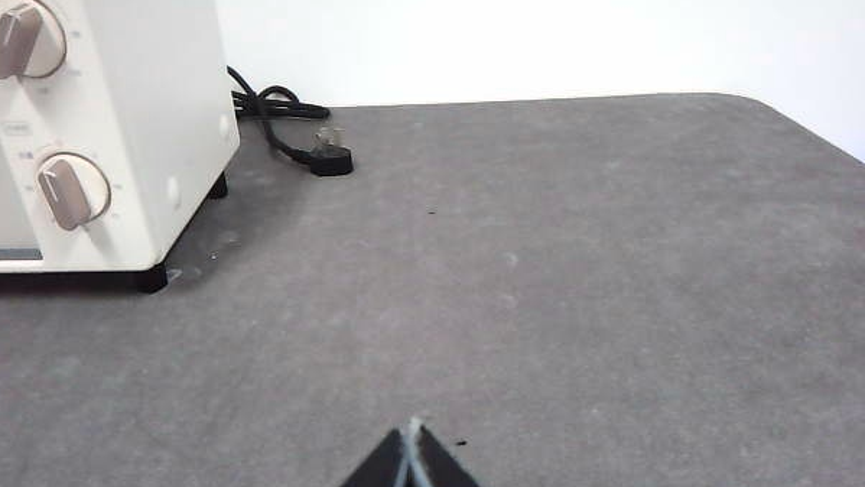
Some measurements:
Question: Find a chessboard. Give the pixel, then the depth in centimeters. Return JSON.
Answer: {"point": null, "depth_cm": null}

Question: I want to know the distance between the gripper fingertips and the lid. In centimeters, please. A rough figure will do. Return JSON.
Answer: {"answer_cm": null}

